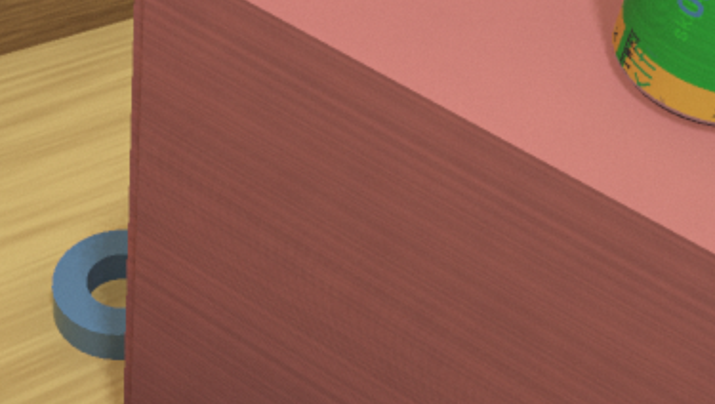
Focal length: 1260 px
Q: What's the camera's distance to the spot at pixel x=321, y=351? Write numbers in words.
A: Sixteen inches.
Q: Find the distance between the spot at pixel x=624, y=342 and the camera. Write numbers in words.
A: Thirteen inches.
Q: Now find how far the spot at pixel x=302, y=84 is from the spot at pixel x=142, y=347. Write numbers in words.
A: Seven inches.
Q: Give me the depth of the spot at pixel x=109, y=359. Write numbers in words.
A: Twenty-three inches.
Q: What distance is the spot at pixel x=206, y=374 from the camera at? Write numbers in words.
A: Eighteen inches.
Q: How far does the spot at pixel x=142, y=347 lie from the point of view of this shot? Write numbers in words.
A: Nineteen inches.
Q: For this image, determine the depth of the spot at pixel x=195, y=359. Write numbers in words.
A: Eighteen inches.
